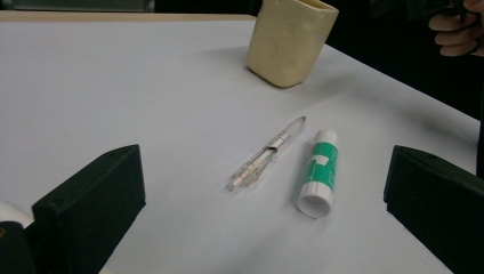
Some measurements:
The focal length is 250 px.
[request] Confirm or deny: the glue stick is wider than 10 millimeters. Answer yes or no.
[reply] Yes
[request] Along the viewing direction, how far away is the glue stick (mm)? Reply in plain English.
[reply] Its depth is about 205 millimeters.
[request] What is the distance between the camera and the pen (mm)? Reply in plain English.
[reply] I'd say 228 millimeters.
